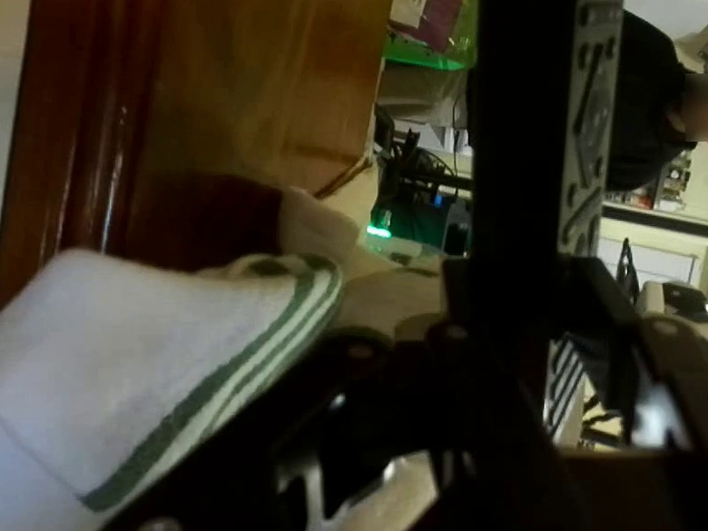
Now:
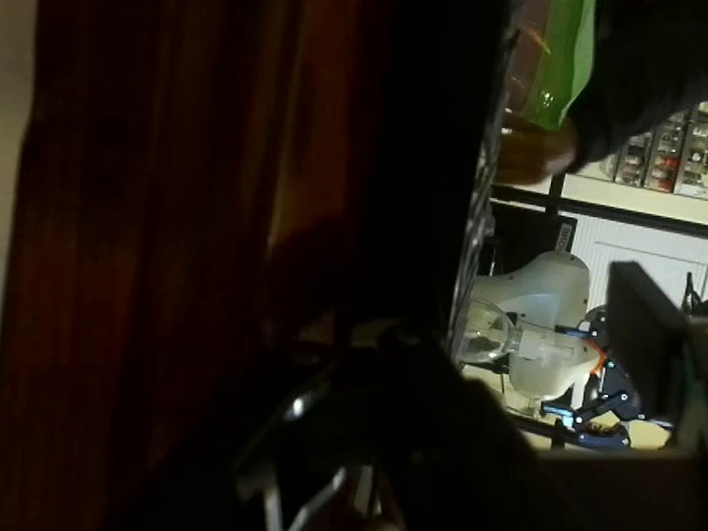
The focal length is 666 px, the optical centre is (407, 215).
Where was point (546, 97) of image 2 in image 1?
[466, 42]
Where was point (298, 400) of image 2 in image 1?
on the gripper
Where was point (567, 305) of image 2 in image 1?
hidden
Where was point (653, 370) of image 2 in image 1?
on the gripper
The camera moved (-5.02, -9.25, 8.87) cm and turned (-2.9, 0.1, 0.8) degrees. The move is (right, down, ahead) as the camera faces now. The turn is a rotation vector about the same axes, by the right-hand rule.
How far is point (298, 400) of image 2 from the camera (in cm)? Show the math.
Match in image 1: it moves with the camera, so can't triangulate
Depth by eye ~ 10.6 cm
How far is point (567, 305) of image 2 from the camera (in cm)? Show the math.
Match in image 1: hidden, so can't triangulate
Depth by eye ~ 101.0 cm
